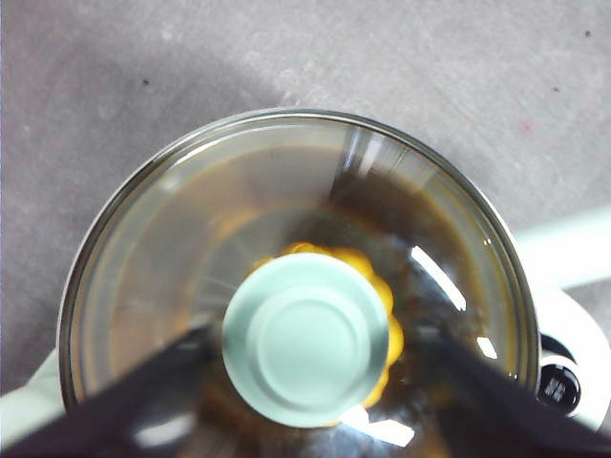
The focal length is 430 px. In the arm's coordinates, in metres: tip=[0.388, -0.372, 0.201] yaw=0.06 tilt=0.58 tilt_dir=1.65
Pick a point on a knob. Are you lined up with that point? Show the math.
Knob: at (305, 338)
Spot straight below the gripper: (316, 333)
Error right in the picture: about -0.003 m
Error up in the picture: about -0.001 m
Picture right, in the arm's axes = (cos(yaw), sin(yaw)) = (cos(0.06), sin(0.06)) = (0.998, 0.060)
Picture up, in the arm's axes = (-sin(yaw), cos(yaw)) = (-0.060, 0.998)
Move = error right * picture right + error up * picture up = -0.003 * (0.998, 0.060) + (-0.001) * (-0.060, 0.998) = (-0.003, -0.001) m
Goal = tip + move = (0.388, -0.372) + (-0.003, -0.001) = (0.385, -0.373) m
Distance to move = sqrt((-0.003)^2 + (-0.001)^2) = 0.003 m
Lined up (within 0.02 m)? 0.003 < 0.02, so yes
